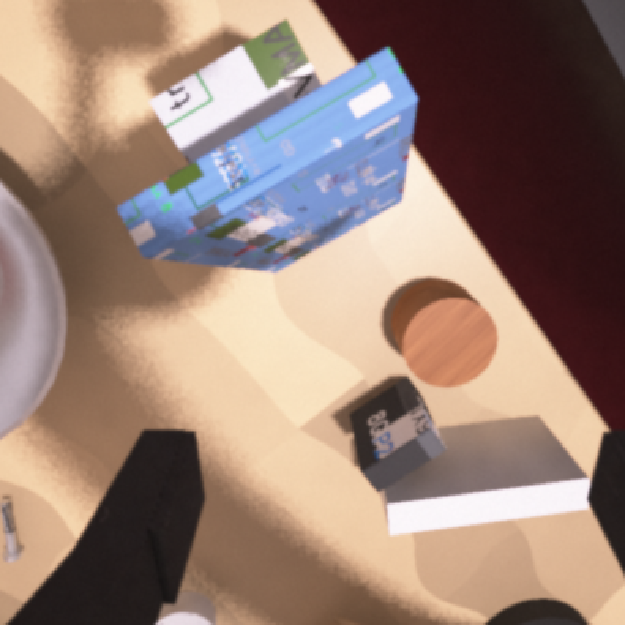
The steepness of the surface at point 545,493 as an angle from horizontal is 1°.
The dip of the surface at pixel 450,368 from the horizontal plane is 0°.
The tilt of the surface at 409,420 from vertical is 0°.
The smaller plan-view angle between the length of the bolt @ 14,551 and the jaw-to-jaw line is 87°.
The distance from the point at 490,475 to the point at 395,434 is 0.060 m.
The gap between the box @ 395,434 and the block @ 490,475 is 0.005 m.
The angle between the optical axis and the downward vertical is 20°.
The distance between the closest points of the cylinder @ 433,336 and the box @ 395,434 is 0.013 m.
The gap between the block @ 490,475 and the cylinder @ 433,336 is 0.048 m.
